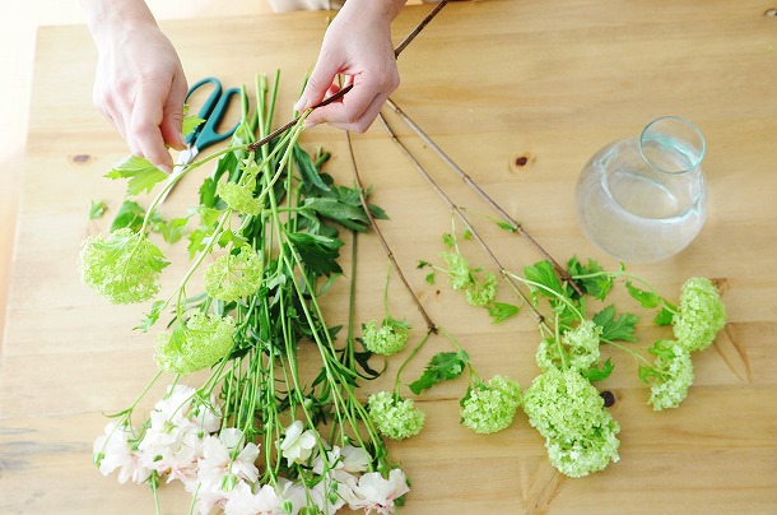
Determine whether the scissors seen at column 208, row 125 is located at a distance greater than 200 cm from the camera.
No.
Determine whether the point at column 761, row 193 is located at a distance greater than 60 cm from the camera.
Yes.
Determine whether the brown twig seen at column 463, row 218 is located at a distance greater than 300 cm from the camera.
No.
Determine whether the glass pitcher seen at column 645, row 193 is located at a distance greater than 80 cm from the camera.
Yes.
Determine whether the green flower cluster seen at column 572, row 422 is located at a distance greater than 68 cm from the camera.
Yes.
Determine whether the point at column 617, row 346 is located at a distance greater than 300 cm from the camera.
No.
